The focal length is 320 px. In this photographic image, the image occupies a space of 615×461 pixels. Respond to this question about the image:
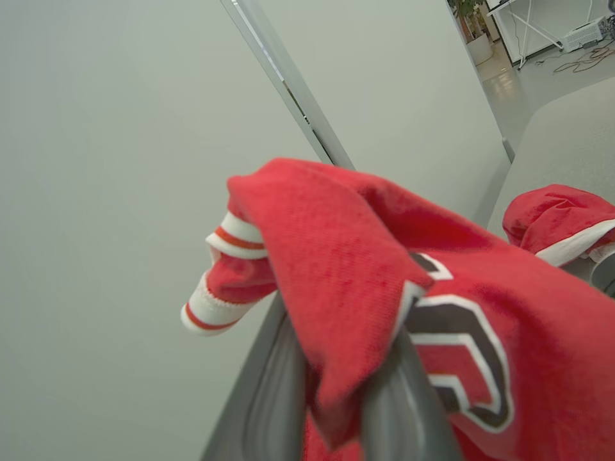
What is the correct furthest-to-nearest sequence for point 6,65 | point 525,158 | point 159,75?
point 525,158 > point 159,75 > point 6,65

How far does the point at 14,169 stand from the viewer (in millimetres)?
377

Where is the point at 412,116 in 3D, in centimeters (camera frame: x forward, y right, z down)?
(96.0, 33.7, -36.6)

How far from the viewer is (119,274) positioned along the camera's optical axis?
1.459 ft

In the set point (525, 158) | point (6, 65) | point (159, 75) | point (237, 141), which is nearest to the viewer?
point (6, 65)

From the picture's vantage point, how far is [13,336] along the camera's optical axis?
368 millimetres

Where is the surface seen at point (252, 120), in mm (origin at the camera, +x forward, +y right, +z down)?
(601, -106, -216)

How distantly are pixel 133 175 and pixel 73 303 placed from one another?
0.189 metres

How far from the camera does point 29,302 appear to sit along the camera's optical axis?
0.380m

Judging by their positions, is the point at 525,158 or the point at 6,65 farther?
the point at 525,158

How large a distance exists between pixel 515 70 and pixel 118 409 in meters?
4.692

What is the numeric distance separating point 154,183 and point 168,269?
0.133 metres

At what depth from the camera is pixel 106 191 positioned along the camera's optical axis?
17.33 inches

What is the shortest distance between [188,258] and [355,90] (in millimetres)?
603

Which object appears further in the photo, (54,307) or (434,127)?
(434,127)

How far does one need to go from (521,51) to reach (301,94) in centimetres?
415.3

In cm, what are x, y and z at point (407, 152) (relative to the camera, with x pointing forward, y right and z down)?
(92.2, 30.4, -23.8)

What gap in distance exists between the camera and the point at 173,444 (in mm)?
473

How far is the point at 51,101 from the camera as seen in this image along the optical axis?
0.404m

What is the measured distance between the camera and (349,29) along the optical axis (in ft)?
2.678

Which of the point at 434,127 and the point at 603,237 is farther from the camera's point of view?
the point at 434,127

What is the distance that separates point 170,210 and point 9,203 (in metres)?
0.188

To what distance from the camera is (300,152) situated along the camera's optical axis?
2.206 feet
